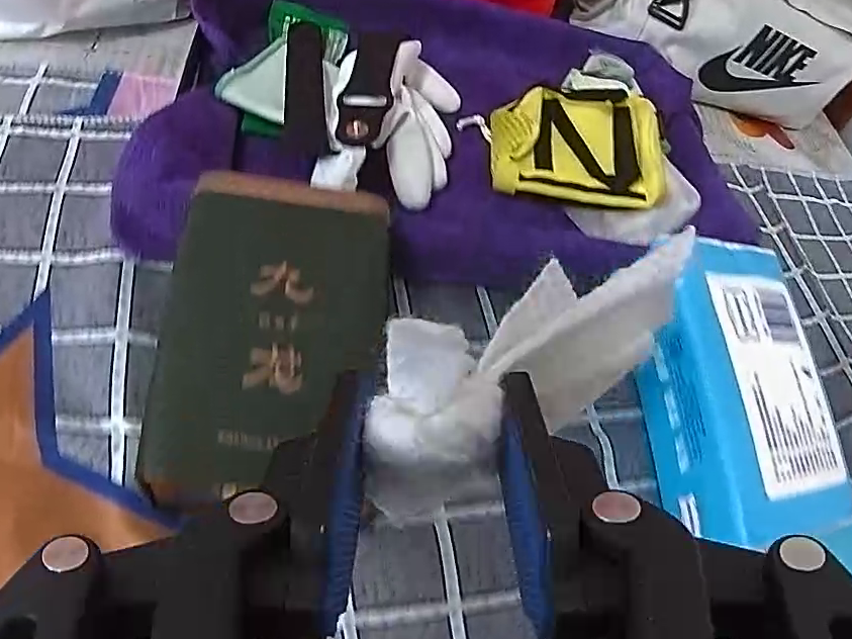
> For a robot that picked up the purple towel at pixel column 477, row 235, which way would it carry it to reach the blue tissue pack, left or right in the frame?
Right.
> When the yellow pouch is moved to the blue tissue pack, does it go right or left in the photo?
Right.
> On the screen, to get to the blue tissue pack, which vertical direction does the purple towel at pixel column 477, row 235 need to take?
Down.
> For moving the blue tissue pack to the yellow pouch, state the direction in the image: up or down.
Up.
> Considering only width, is the yellow pouch too wide to pass between fingers opened to 0.074 metres? Reply YES or NO.
YES.
> When the yellow pouch is moved over to the blue tissue pack, does it end up farther from the camera or closer to it?
Closer.
